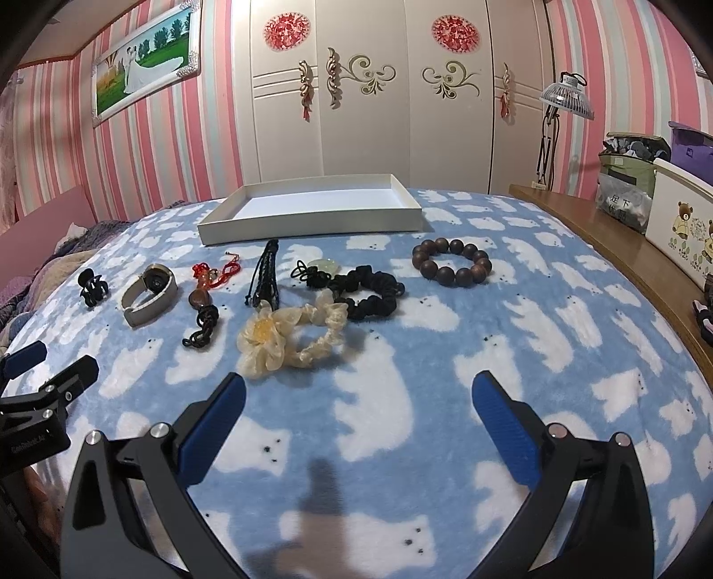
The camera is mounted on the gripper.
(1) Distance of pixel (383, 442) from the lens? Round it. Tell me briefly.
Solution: That's 14 cm.
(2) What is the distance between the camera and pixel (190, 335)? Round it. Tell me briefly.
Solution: Approximately 21 cm.
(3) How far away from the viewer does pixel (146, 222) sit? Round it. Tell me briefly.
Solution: 52 cm, roughly.
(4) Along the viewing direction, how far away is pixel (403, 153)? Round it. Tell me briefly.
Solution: Close to 112 cm.
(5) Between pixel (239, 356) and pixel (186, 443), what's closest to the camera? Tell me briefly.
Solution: Looks like pixel (186, 443).
